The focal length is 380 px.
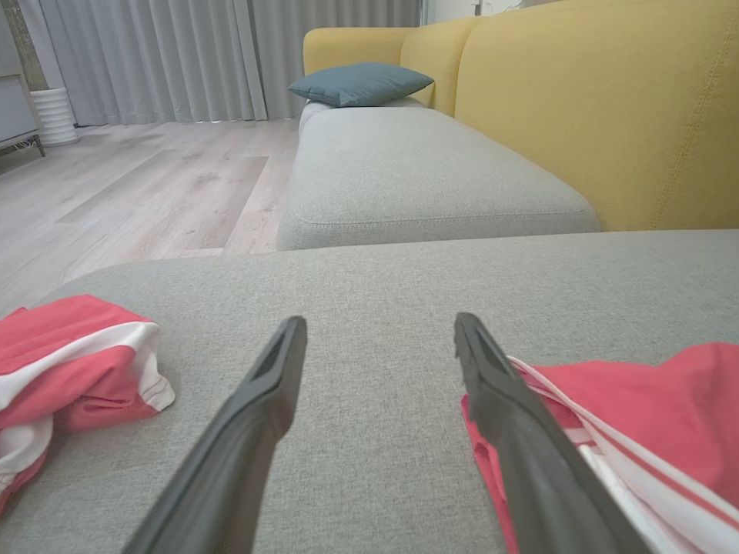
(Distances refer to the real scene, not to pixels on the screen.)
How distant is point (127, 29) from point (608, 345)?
408.2cm

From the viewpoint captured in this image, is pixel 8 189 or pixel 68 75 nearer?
pixel 8 189

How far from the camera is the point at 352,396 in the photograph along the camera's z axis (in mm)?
234

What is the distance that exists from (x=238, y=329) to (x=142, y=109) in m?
3.921

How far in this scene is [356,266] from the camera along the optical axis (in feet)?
1.280

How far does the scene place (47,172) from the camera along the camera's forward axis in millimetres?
2103

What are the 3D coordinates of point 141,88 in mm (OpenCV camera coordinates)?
(-1970, -1627, 3294)

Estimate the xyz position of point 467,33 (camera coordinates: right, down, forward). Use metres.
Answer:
(0.374, -0.928, 1.443)

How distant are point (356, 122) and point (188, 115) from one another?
2931 mm

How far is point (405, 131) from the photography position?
3.432 ft

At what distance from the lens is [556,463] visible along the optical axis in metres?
0.060

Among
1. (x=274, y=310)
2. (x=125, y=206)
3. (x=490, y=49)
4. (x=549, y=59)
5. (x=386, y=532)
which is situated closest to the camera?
(x=386, y=532)

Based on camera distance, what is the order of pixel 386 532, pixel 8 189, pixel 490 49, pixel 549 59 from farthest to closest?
pixel 8 189 → pixel 490 49 → pixel 549 59 → pixel 386 532

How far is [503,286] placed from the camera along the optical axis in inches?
13.20

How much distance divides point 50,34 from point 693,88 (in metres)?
4.279

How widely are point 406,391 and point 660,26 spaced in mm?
719

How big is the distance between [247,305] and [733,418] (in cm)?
33.1

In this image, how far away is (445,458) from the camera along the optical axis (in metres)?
0.196

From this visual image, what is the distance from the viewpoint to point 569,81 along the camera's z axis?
2.587 ft

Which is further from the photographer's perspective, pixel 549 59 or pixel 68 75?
pixel 68 75

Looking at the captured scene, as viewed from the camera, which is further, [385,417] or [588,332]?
[588,332]

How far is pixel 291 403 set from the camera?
8.6 cm

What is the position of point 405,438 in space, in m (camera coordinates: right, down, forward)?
(0.020, 0.091, 0.207)
